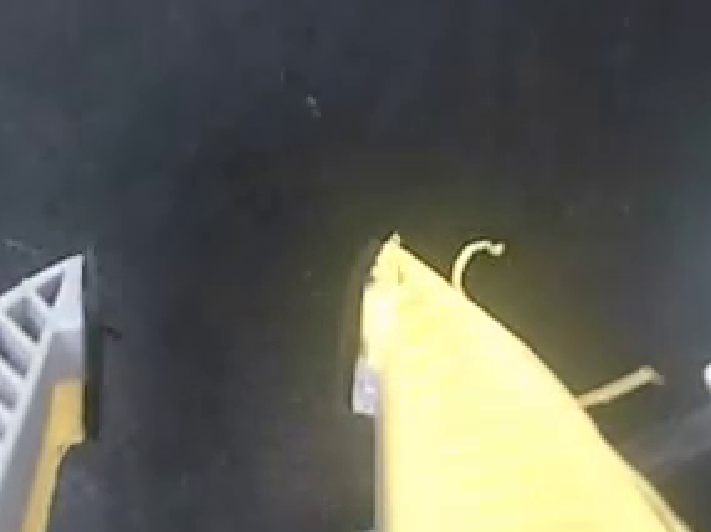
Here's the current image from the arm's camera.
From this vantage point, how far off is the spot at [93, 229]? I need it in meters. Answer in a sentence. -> The estimated depth of the spot at [93, 229] from the camera is 0.136 meters.
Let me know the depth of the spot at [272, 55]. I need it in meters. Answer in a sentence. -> The range from the camera to the spot at [272, 55] is 0.133 meters.
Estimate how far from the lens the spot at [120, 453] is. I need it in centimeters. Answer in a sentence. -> The estimated depth of the spot at [120, 453] from the camera is 14.2 centimeters.
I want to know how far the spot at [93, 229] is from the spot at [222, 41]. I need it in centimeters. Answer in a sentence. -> The spot at [93, 229] and the spot at [222, 41] sit about 2.8 centimeters from each other.
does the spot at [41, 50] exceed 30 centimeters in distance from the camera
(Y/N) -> N
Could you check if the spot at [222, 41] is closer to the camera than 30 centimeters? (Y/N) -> Y
